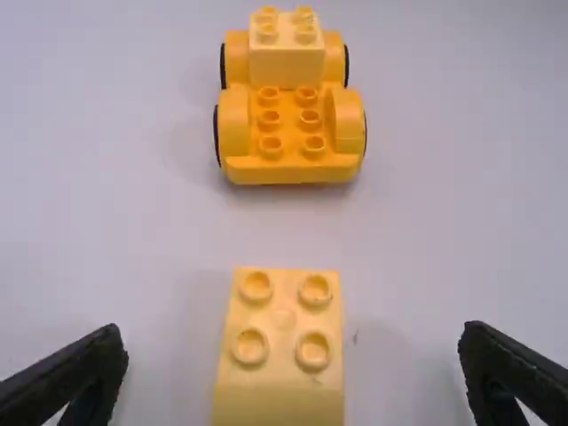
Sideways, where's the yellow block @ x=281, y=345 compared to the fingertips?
0.1 inches to the left

